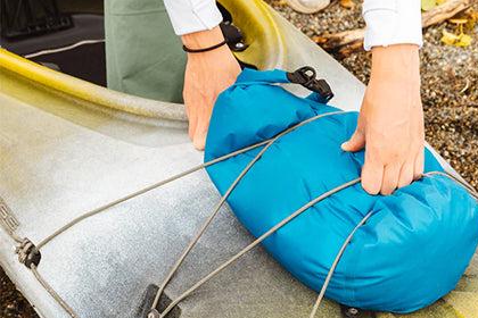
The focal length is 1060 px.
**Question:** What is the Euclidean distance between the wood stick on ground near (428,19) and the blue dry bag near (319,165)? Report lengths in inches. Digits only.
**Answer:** 35.2

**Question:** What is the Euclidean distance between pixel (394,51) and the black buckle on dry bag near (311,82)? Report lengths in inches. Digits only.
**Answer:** 7.7

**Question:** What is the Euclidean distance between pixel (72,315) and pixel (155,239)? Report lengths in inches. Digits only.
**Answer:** 5.3

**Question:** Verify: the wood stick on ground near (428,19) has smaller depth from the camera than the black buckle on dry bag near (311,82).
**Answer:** No.

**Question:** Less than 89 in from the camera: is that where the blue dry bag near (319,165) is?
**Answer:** Yes.

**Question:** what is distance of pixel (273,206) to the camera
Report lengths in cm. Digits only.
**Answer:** 125.4

